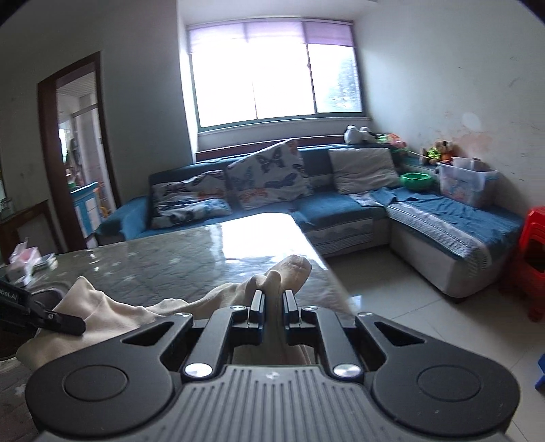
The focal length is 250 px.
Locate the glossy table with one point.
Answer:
(164, 258)

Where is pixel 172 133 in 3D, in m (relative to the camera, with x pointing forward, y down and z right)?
(1.956, -0.889, -0.865)

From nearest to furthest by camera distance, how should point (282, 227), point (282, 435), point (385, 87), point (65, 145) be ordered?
point (282, 435)
point (282, 227)
point (385, 87)
point (65, 145)

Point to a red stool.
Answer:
(531, 258)

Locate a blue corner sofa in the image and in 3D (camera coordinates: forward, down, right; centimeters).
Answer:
(341,207), at (166.2, -18.8, 46.2)

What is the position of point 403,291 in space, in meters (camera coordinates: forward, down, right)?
(1.286, 0.319, 0.748)

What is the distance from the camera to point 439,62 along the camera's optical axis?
1366mm

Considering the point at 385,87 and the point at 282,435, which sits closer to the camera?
the point at 282,435

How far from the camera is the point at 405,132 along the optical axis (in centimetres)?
217.2

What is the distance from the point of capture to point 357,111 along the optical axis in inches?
109.93

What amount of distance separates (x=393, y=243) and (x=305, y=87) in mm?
2114

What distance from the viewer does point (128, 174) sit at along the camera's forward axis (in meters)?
1.981

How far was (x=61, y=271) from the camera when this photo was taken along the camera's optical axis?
0.484 m

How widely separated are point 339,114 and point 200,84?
5.507 ft

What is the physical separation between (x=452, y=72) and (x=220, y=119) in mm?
2413

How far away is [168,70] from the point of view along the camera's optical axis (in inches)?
67.79

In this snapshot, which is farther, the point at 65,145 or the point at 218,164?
the point at 65,145

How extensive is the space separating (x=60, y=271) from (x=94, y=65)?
7.478 feet

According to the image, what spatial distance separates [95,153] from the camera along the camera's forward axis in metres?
3.433

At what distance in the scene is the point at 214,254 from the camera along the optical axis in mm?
487
